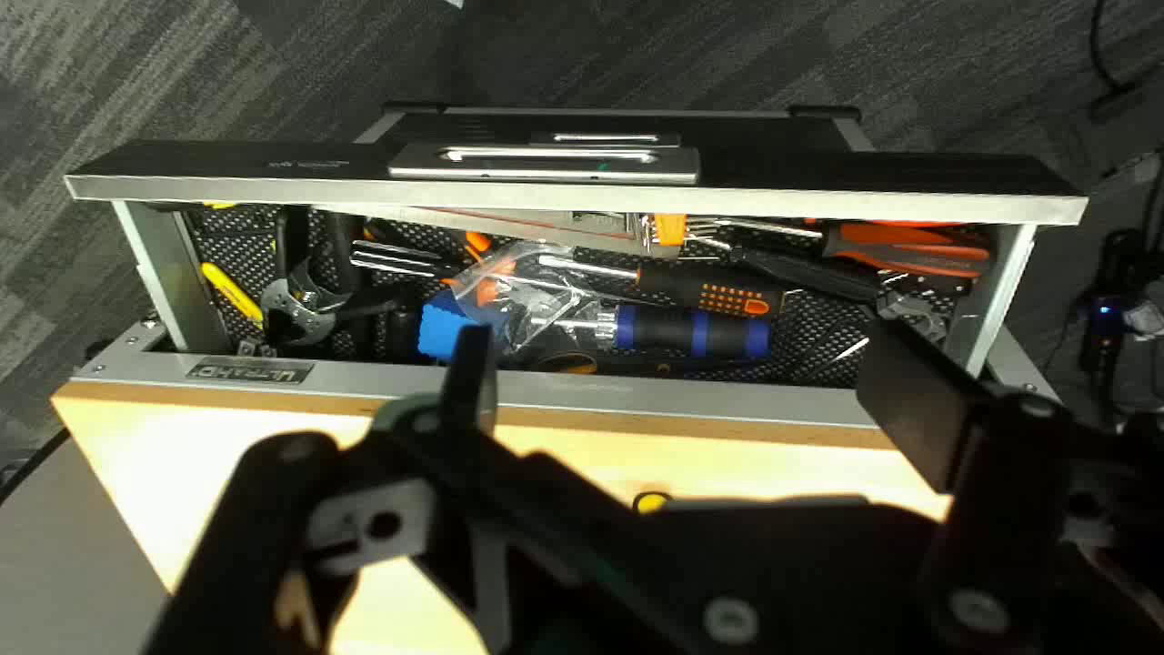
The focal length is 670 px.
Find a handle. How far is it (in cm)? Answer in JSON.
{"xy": [826, 278], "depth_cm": 50.2}
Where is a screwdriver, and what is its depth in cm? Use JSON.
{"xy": [717, 289], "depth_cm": 52.2}
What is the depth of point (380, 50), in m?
1.293
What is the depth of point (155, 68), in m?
1.381
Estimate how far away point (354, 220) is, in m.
0.509
